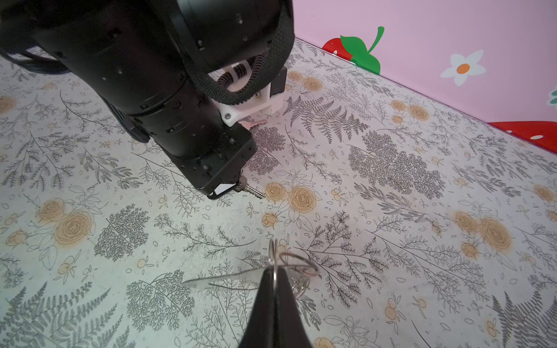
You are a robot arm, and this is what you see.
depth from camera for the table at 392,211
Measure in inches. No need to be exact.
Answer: 11 inches
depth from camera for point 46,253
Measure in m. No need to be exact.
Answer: 0.22 metres
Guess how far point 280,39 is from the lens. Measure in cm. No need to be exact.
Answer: 10 centimetres
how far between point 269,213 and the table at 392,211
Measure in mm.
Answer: 178 millimetres
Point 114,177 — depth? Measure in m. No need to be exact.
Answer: 0.27 metres
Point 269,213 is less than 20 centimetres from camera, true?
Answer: No
